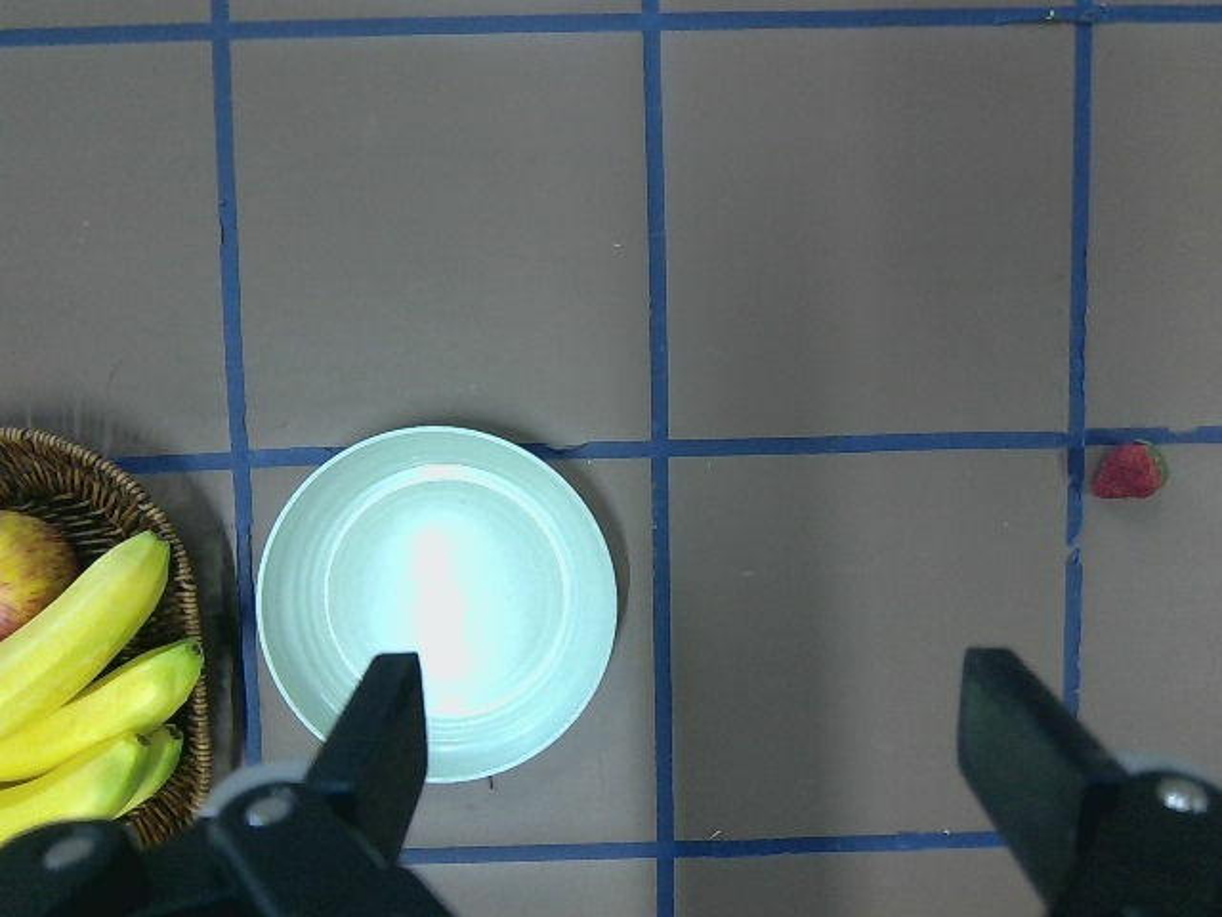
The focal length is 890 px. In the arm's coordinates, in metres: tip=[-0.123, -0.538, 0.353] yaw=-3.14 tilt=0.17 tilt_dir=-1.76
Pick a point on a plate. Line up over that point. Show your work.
Plate: pixel (434, 543)
Spot straight below the gripper: (642, 496)
Offset right in the image ≈ -0.119 m
Offset up in the image ≈ -0.026 m
Image right, in the arm's axes = (cos(yaw), sin(yaw)) = (cos(-3.14), sin(-3.14)) = (-1.000, -0.002)
Image up, in the arm's axes = (-sin(yaw), cos(yaw)) = (0.002, -1.000)
Move = offset right × image right + offset up × image up = -0.119 × (-1.000, -0.002) + (-0.026) × (0.002, -1.000) = (0.119, 0.026) m
New position = tip + move = (-0.123, -0.538) + (0.119, 0.026) = (-0.004, -0.512) m
Length of the move = √(0.119² + 0.026²) = 0.122 m
Lined up already (within 0.02 m)? 0.122 ≥ 0.02, so no
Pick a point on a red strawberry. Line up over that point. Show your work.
Red strawberry: pixel (1135, 467)
Spot straight below the gripper: (642, 496)
Offset right in the image ≈ 0.268 m
Offset up in the image ≈ 0.015 m
Image right, in the arm's axes = (cos(yaw), sin(yaw)) = (cos(-3.14), sin(-3.14)) = (-1.000, -0.002)
Image up, in the arm's axes = (-sin(yaw), cos(yaw)) = (0.002, -1.000)
Move = offset right × image right + offset up × image up = 0.268 × (-1.000, -0.002) + 0.015 × (0.002, -1.000) = (-0.268, -0.016) m
New position = tip + move = (-0.123, -0.538) + (-0.268, -0.016) = (-0.391, -0.554) m
Length of the move = √((-0.268)² + (-0.016)²) = 0.268 m
Lined up already (within 0.02 m)? 0.268 ≥ 0.02, so no
